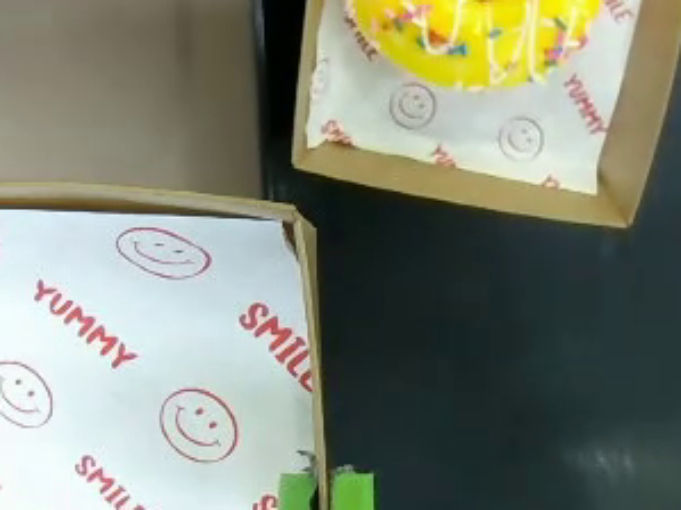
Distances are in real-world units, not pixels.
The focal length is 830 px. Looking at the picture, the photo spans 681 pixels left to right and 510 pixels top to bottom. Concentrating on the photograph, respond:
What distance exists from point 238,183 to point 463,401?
0.467 feet

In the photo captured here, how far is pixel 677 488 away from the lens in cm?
38.5

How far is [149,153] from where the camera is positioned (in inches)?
13.69

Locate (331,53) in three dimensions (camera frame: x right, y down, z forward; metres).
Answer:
(-0.003, -0.075, 0.299)

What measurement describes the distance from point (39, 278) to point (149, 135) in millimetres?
206

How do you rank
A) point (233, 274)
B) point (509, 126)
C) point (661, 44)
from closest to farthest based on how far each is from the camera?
point (233, 274)
point (661, 44)
point (509, 126)

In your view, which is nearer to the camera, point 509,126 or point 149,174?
point 509,126

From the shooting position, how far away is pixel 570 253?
1.132 feet

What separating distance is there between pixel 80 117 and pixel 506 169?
0.181 metres

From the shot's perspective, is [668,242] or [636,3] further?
[668,242]

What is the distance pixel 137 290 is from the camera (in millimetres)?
146

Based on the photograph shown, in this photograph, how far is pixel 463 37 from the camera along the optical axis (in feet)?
0.918

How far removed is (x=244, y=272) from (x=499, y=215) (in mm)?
217

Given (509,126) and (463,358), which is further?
(463,358)

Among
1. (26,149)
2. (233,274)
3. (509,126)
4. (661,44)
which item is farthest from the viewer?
(26,149)

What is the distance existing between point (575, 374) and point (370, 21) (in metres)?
0.187

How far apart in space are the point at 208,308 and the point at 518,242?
0.223 metres

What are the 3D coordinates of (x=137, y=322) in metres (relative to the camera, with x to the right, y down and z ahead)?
(-0.037, 0.012, 0.149)

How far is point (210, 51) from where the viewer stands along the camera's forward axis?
0.331m

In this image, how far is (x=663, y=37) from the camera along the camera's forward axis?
0.284 meters

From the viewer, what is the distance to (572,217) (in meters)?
0.302

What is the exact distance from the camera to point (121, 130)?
34.5cm

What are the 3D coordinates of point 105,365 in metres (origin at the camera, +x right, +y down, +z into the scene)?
(-0.045, 0.021, 0.154)
